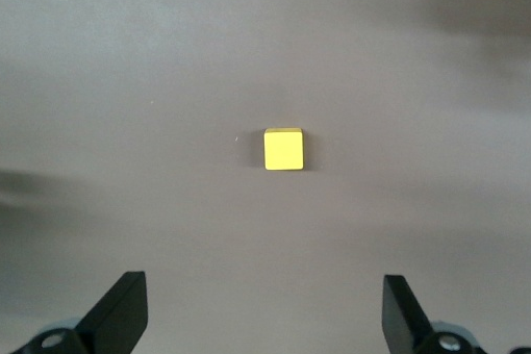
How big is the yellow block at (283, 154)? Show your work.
Physical size ~ 5.5 cm
Edges: (283, 128), (284, 169)
Size in pixels = sqrt((284 - 283)**2 + (169 - 128)**2) = 41 px
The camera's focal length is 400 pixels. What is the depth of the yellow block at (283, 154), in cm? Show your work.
Depth = focal length * physical size / size in pixels = 400 * 5.5 / 41 = 53.7 cm
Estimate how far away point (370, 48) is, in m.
0.554
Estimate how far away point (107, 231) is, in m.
0.601
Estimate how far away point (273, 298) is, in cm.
61.3
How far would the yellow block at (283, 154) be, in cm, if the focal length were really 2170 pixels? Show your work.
Depth = focal length * physical size / size in pixels = 2170 * 5.5 / 41 = 291.1 cm
